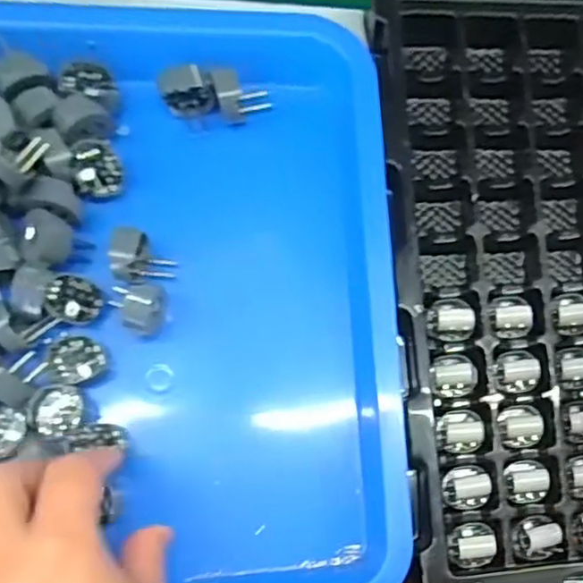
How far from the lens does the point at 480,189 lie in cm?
38.8

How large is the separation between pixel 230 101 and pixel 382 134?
8.5 cm

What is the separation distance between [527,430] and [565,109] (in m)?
0.209

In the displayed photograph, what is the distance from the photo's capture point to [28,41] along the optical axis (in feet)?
1.378

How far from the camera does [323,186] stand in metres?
0.418

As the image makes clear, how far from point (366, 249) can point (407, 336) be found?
5.3cm

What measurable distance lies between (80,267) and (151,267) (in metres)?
0.035

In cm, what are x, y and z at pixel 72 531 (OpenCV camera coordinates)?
(-8.9, 10.3, 27.9)

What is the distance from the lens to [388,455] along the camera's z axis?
1.093ft

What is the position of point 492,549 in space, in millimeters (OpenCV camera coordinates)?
(110, 142, 318)

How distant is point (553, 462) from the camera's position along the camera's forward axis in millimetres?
332

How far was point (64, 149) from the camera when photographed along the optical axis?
15.87 inches

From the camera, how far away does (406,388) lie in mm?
343

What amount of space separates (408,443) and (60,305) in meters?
0.198

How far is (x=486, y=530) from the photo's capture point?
331mm

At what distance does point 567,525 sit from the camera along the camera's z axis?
1.033ft

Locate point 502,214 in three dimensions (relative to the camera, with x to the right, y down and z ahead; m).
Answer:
(0.134, -0.048, 0.401)

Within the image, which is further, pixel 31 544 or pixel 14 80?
pixel 14 80

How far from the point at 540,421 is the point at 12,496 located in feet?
0.878
